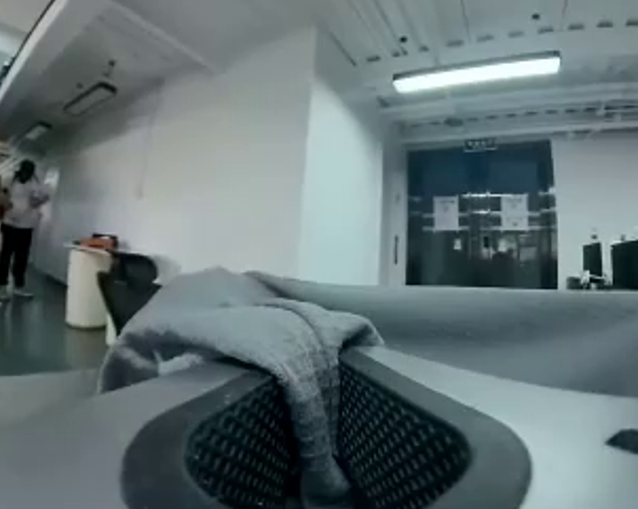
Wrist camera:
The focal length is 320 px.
which is deeper the spot at pixel <222, 30> or the spot at pixel <89, 193>
Answer:
the spot at pixel <89, 193>
What's the depth to the spot at pixel <260, 121> (meters)?
Answer:
2.18 metres
Estimate the camera's range to the spot at pixel <286, 119>. (Unit: meters)
Answer:
2.07 metres
From the camera's point of view, is the spot at pixel <385, 26> or the spot at pixel <463, 281> farther away?
Answer:
the spot at pixel <463, 281>
Where along the depth axis is the spot at pixel <28, 170>, counting from the camera (meters)?
Answer:
2.82 metres
Give an estimate of the distance between the spot at pixel <385, 26> and the spot at pixel <89, 193>. (Unit: meters)
Answer:
4.04 metres
What's the as-the-crow-flies distance from the spot at pixel <463, 281> to the spot at pixel <286, 119> (meters)?
Answer:
3.10 metres
